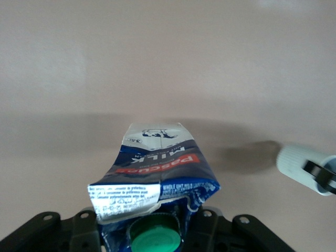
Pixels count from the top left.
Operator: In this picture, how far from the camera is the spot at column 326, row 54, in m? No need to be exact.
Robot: Roughly 0.48 meters.
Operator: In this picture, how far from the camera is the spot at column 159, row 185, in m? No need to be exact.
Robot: Roughly 0.10 meters.
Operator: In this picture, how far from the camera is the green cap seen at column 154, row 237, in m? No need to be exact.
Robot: Roughly 0.11 meters.
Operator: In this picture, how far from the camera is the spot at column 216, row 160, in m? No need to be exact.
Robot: Roughly 0.49 meters.
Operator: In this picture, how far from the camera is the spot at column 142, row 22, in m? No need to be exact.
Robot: Roughly 0.41 meters.
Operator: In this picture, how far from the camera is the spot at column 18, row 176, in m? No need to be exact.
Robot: Roughly 0.43 meters.
